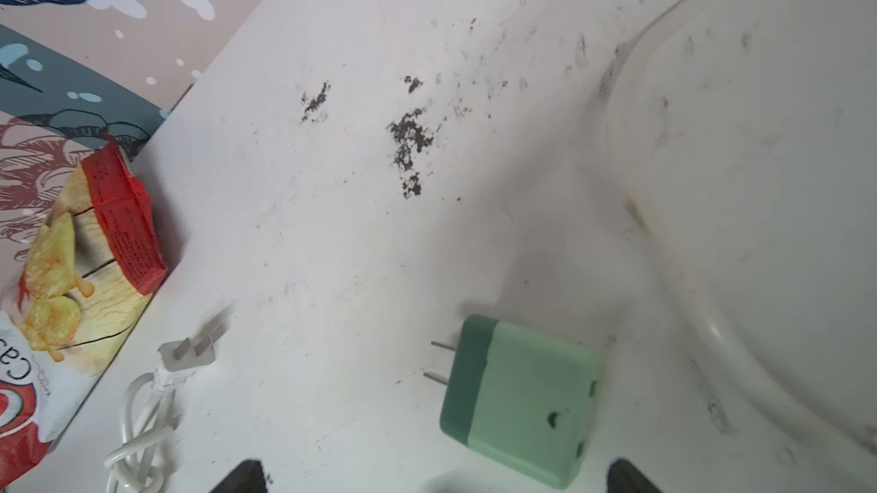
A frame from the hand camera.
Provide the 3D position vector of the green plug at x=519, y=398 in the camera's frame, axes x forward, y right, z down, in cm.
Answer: (12.3, 2.7, 4.2)
